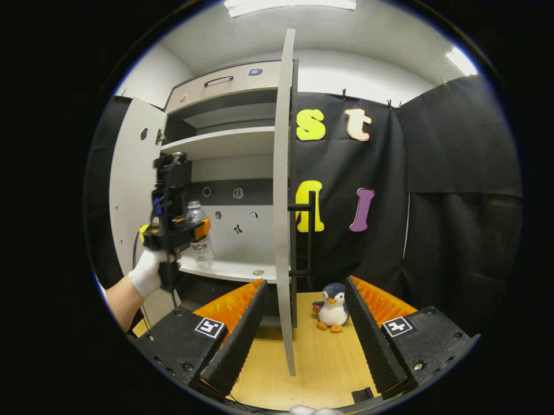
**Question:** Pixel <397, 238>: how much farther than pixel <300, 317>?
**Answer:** The front-to-back separation from pixel <300, 317> back to pixel <397, 238> is 0.300 meters.

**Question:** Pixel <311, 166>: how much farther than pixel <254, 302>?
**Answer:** The front-to-back separation from pixel <254, 302> back to pixel <311, 166> is 0.837 meters.

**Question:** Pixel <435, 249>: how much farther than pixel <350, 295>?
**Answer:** The front-to-back separation from pixel <350, 295> back to pixel <435, 249> is 0.547 meters.

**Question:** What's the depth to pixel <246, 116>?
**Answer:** The depth of pixel <246, 116> is 0.663 meters.

